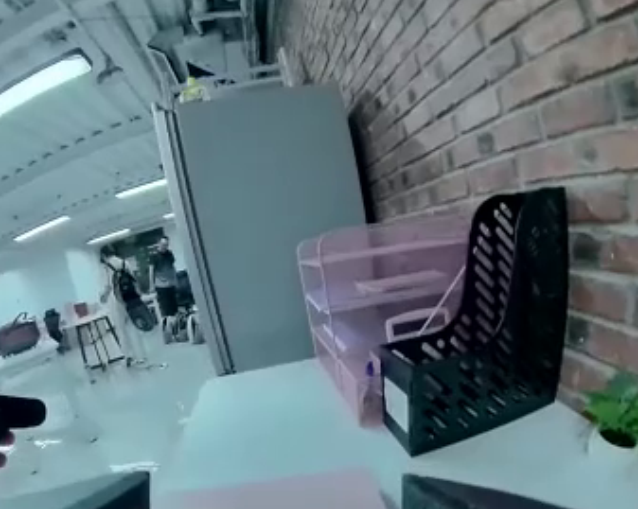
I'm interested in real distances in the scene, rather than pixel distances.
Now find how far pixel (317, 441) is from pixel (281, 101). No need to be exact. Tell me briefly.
Looks like 870mm.
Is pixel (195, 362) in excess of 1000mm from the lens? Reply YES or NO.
YES
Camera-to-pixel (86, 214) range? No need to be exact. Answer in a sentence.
Pixel (86, 214) sits about 3667mm away.
